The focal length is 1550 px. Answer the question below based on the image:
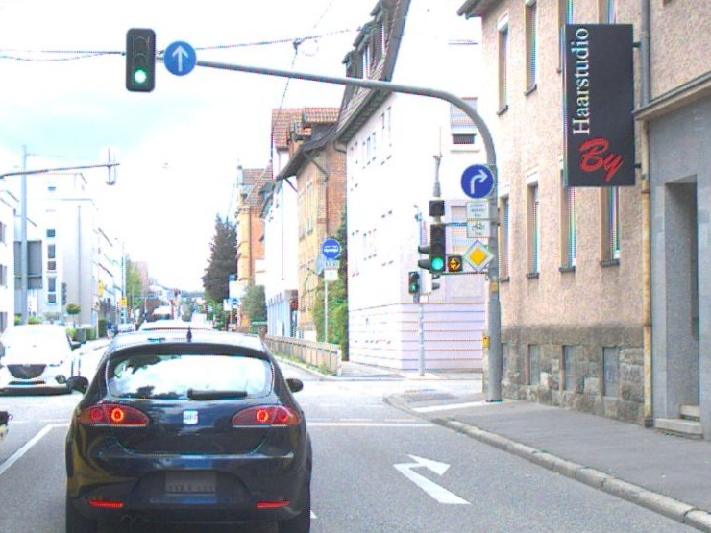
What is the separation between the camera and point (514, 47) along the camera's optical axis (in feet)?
93.3

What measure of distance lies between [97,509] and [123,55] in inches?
714

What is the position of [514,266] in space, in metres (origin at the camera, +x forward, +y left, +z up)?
(28.48, -2.88, -0.01)

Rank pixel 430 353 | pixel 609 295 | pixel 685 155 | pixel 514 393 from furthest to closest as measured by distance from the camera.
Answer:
pixel 430 353 > pixel 514 393 > pixel 609 295 > pixel 685 155

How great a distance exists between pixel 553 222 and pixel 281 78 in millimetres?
5531

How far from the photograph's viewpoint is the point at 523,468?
56.0 feet

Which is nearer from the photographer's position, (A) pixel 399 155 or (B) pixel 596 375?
(B) pixel 596 375

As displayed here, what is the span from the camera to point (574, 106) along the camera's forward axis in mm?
20372

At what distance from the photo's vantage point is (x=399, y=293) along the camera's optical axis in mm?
43439

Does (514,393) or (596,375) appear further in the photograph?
(514,393)

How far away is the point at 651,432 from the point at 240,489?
10320 mm

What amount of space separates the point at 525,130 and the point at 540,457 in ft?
35.4

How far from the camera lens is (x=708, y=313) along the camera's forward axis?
18092mm

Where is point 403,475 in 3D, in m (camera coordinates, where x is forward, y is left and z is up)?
(15.90, -0.48, -2.04)

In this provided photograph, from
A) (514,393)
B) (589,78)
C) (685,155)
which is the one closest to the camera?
(685,155)

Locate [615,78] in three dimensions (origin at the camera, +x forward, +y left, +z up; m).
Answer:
(20.46, -3.35, 2.31)

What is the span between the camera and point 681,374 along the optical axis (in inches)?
767

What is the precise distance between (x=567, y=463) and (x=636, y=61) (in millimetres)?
6401

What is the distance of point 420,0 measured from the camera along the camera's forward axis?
1706 inches

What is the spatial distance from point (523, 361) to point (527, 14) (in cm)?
577

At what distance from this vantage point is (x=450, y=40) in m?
43.4

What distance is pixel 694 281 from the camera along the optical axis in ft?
65.8
